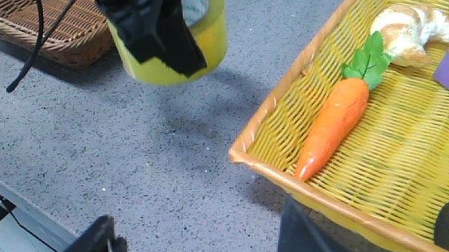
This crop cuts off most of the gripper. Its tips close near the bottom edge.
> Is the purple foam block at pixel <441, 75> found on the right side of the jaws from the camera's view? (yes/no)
yes
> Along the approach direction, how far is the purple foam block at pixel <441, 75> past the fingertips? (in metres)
around 0.339 metres
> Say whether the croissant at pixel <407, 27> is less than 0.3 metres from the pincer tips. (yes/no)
no
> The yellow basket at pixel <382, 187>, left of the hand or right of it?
right
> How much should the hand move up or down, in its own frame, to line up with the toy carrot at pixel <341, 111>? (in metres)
0.044 metres down
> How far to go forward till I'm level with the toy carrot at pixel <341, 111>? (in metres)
around 0.272 metres
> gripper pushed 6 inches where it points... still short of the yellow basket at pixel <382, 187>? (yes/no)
yes
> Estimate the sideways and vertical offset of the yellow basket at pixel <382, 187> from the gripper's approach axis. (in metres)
0.171 metres right / 0.103 metres down
